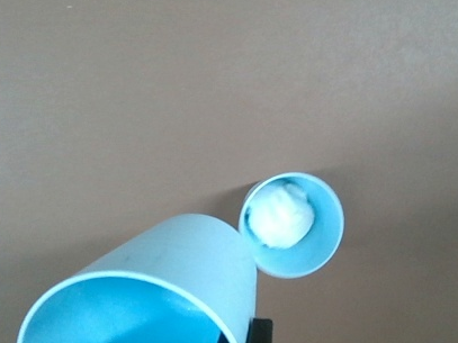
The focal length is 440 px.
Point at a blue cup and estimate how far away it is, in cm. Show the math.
Pixel: (295, 262)
Endpoints: (269, 179), (317, 269)
Size in pixels = sqrt((317 - 269)^2 + (269 - 179)^2) = 102 px
Real size ≈ 8.5 cm
Depth = focal length * real size / size in pixels = 440 * 8.5 / 102 = 36.7 cm
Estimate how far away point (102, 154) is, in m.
0.368
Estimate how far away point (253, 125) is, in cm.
38.4
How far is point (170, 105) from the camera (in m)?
0.371
